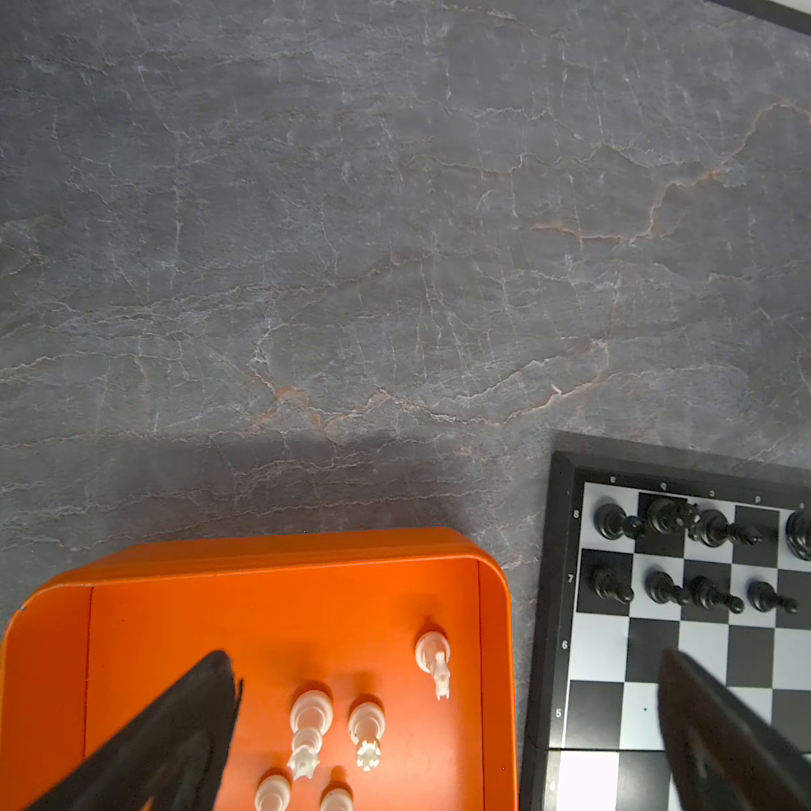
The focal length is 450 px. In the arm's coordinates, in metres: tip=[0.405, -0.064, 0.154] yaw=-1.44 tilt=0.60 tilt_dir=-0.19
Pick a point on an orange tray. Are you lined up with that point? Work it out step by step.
Orange tray: pixel (43, 632)
Where the gripper would land if lowered straight down: (384, 547)
Offset right in the image ≈ -0.131 m
Offset up in the image ≈ -0.019 m
Image right, in the arm's axes = (cos(yaw), sin(yaw)) = (cos(-1.44), sin(-1.44)) = (0.130, -0.991)
Image up, in the arm's axes = (-sin(yaw), cos(yaw)) = (0.991, 0.130)
Move = offset right * image right + offset up * image up = -0.131 * (0.130, -0.991) + (-0.019) * (0.991, 0.130) = (-0.036, 0.127) m
New position = tip + move = (0.405, -0.064) + (-0.036, 0.127) = (0.369, 0.063) m
Length of the move = sqrt((-0.036)^2 + 0.127^2) = 0.132 m
Lined up (within 0.02 m)? 0.132 >= 0.02, so no
